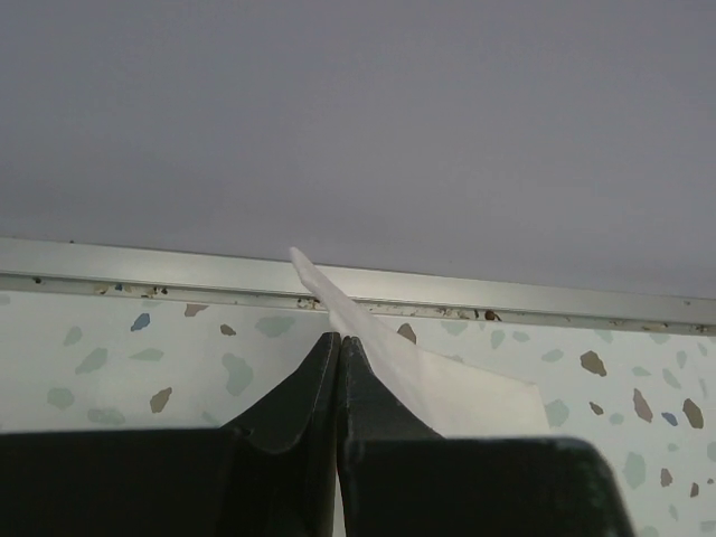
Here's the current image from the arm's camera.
Q1. Which of pixel (286, 341) and pixel (423, 279) is the camera farther from?
A1. When pixel (286, 341) and pixel (423, 279) are compared by camera distance, the farther is pixel (423, 279).

Q2. What's the depth to pixel (533, 52)?
A2. Seen from the camera, pixel (533, 52) lies at a depth of 6.8 inches.

Q3. For my depth test, please say which of pixel (150, 284) and pixel (616, 258) is the farther object.
A3. Out of pixel (150, 284) and pixel (616, 258), the one further from the camera is pixel (616, 258).

Q4. How far away from the viewer does pixel (490, 420) sit?
A4. Measured from the camera, pixel (490, 420) is 9.8 inches away.

Q5. how far away is pixel (254, 330) from the camera in this shot
A5. Pixel (254, 330) has a depth from the camera of 9.2 inches.

Q6. What is the direct line distance between pixel (490, 420) and pixel (150, 284)?
A6. As the crow flies, pixel (490, 420) to pixel (150, 284) is 8.2 inches.

